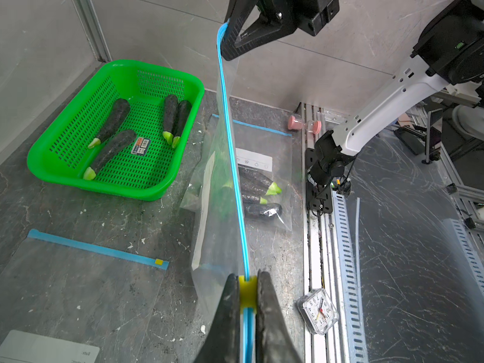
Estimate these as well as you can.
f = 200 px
Width-wise, the green basket comes in at eleven inches.
Of the two, the yellow slider and the green basket, the farther is the green basket.
